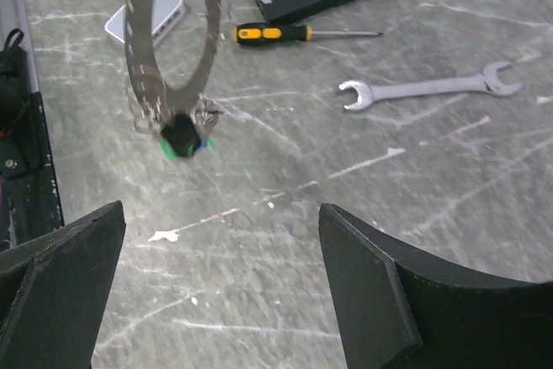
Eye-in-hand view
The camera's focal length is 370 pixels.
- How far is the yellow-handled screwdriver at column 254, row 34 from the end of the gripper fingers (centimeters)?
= 38.5
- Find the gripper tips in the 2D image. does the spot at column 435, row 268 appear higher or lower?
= lower
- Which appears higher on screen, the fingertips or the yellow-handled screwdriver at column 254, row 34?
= the yellow-handled screwdriver at column 254, row 34
